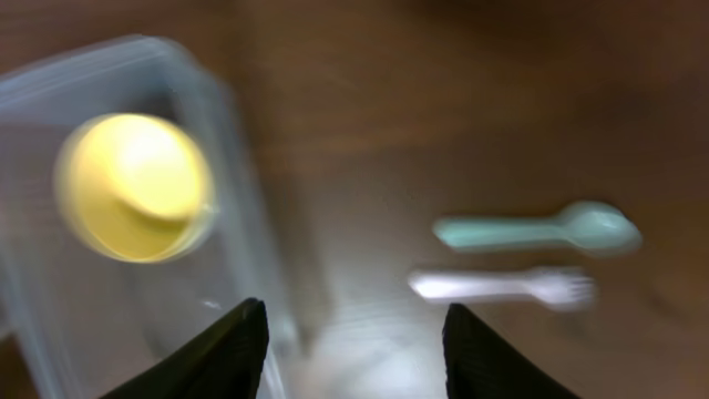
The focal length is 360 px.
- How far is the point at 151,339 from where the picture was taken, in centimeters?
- It's about 37.4 cm away.
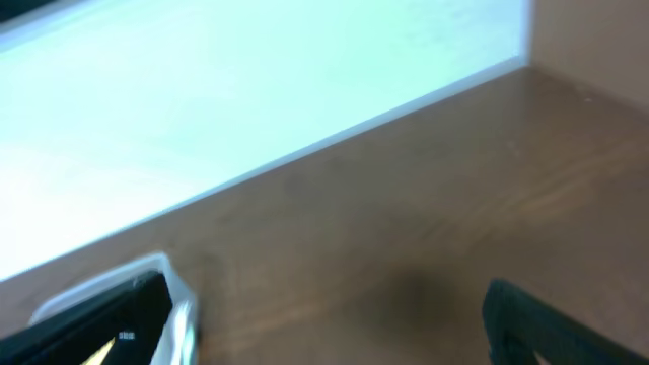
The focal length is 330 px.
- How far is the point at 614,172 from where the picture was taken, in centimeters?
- It's about 43.2 cm away.
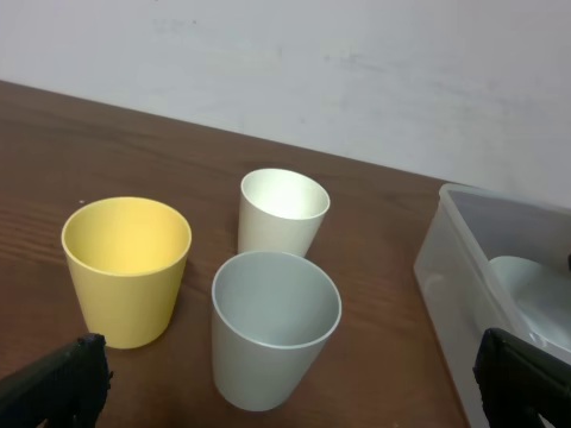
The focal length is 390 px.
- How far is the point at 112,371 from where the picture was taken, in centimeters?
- It's about 24.8 cm away.
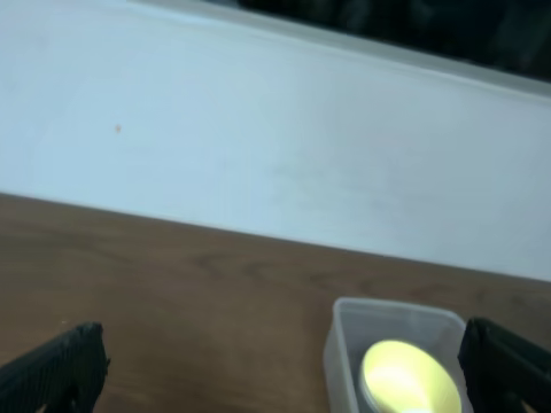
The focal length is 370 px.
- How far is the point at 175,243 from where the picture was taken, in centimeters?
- It's about 65.1 cm away.
